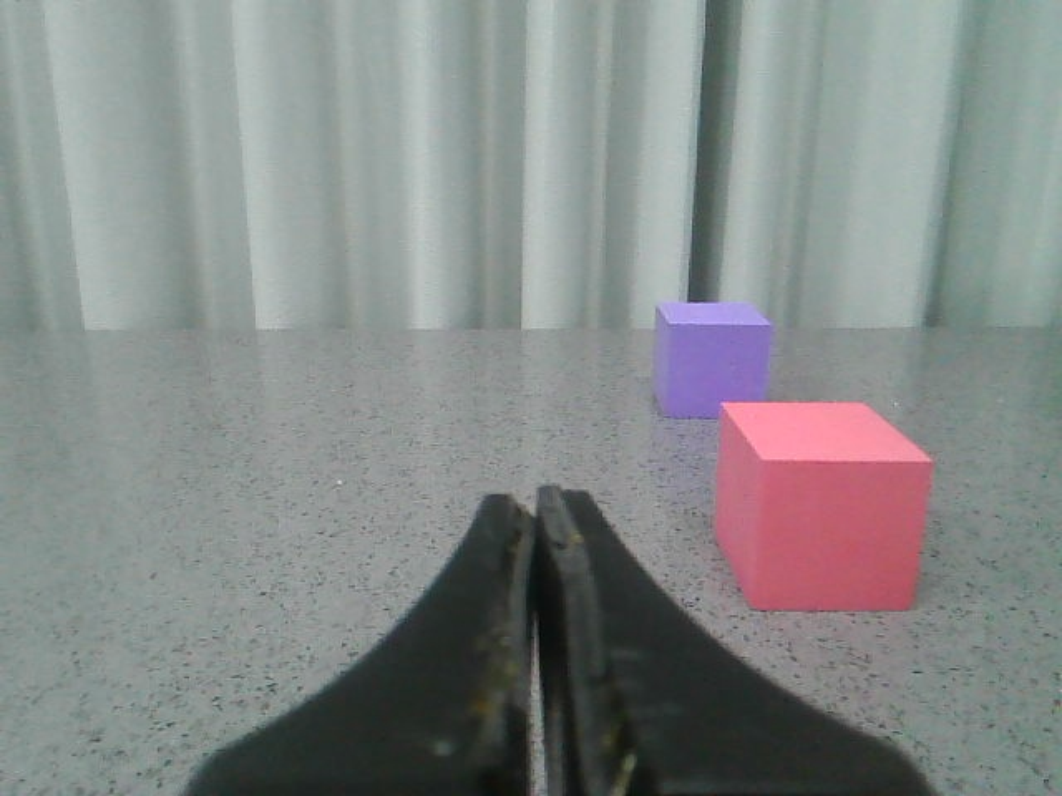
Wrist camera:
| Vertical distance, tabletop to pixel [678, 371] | 1.2 inches |
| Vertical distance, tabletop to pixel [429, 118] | 6.9 inches |
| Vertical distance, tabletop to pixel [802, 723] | 5.1 inches |
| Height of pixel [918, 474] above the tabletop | 2.2 inches |
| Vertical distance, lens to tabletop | 6.8 inches |
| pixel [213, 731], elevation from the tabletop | 0.0 inches |
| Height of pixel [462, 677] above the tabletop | 5.1 inches |
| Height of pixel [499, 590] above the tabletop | 5.0 inches |
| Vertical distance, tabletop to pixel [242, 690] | 0.0 inches |
